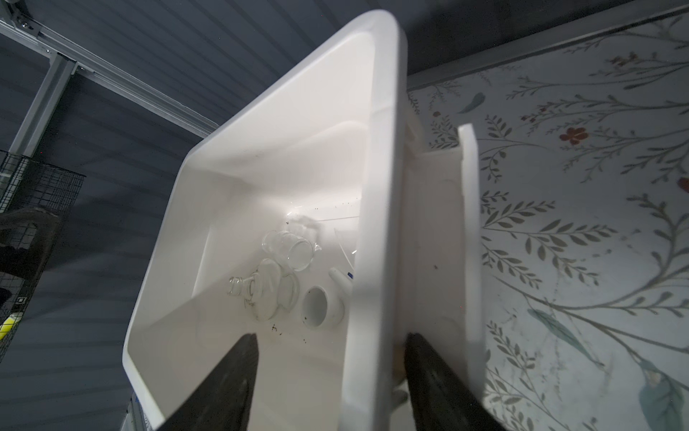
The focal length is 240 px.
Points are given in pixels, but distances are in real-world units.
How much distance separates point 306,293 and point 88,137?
2.242ft

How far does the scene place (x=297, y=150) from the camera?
25.7 cm

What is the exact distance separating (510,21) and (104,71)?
0.821 meters

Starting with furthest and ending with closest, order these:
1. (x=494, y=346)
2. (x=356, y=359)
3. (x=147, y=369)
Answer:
(x=147, y=369), (x=494, y=346), (x=356, y=359)

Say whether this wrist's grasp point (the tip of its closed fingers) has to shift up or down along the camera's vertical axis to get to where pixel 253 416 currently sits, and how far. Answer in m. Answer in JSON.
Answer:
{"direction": "down", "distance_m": 0.087}

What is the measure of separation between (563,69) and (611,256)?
0.152 meters

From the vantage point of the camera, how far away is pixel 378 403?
0.237ft

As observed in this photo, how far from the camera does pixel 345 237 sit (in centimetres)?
31.8

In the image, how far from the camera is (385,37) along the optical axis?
0.119 meters

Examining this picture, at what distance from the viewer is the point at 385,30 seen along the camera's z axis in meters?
0.121

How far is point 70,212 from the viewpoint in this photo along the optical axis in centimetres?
58.1

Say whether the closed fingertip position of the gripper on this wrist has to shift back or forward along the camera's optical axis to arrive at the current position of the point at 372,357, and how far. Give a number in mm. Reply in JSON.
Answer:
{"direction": "back", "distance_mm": 19}

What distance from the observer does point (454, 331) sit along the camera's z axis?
88 millimetres

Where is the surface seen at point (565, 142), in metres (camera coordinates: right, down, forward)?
(0.188, -0.051, 0.194)

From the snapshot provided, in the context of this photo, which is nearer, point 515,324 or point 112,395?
point 515,324

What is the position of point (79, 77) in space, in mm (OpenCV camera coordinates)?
(-602, -298, 575)

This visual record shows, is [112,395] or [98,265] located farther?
[112,395]

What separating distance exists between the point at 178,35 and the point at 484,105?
1.610 ft

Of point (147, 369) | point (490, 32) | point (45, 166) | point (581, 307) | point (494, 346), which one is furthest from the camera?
point (45, 166)

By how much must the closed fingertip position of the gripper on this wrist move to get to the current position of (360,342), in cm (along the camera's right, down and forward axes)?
(1.0, -1.0, -1.5)

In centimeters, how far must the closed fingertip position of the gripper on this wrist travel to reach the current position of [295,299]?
26.2

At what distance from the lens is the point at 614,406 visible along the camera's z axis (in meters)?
0.144

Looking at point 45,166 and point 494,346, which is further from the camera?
point 45,166

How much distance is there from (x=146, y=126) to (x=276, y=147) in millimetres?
637

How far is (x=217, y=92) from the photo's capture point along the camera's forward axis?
0.570 m

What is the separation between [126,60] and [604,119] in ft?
2.651

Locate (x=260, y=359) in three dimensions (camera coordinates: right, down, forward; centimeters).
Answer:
(-8.1, 16.0, 27.7)
